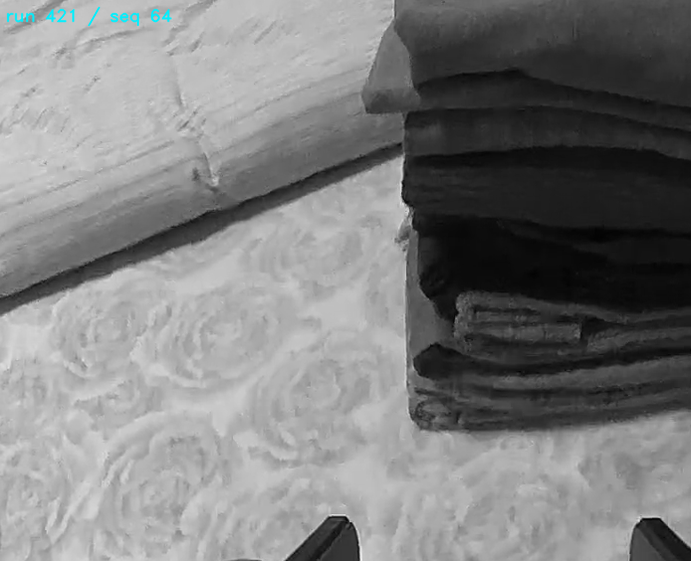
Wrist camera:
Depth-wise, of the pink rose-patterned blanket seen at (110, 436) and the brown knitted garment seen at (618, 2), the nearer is the brown knitted garment.
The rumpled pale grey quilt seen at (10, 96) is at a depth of 90.5cm.
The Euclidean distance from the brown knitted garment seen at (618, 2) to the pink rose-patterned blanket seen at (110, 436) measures 52.0cm.
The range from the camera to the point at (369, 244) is 70.1cm.
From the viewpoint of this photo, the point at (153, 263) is 75.6cm away.
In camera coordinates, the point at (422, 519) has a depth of 50.3cm.
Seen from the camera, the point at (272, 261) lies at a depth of 71.6cm.
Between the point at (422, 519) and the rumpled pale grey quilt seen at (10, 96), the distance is 77.0cm.
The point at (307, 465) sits 55.8cm from the camera.
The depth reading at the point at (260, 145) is 73.0cm.
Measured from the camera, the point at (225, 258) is 73.3cm away.
